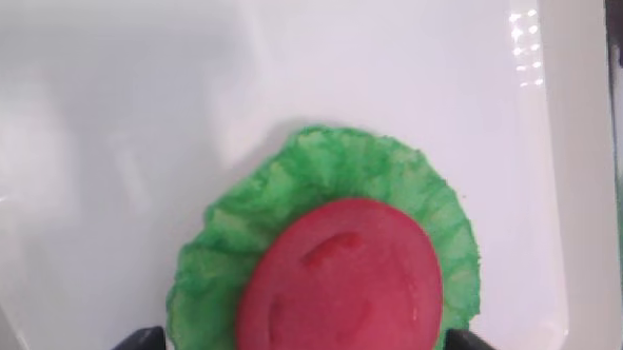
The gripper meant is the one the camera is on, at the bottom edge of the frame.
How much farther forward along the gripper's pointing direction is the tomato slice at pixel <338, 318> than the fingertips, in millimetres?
40 millimetres
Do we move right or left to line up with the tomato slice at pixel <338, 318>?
right
